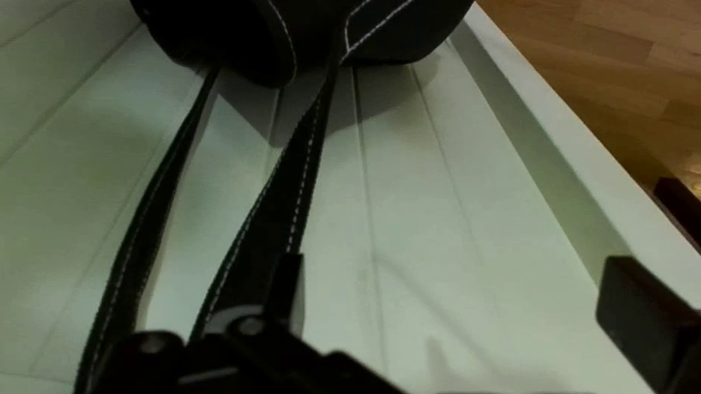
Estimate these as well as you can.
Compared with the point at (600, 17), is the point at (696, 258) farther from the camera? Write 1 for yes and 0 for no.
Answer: 0
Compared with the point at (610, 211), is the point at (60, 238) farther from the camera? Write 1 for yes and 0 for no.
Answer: 0
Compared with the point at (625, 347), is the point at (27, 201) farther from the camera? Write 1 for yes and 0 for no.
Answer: 1
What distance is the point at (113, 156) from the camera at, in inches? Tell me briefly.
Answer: About 15.6 inches from the camera.
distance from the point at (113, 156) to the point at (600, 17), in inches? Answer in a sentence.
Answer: It's about 46.7 inches.
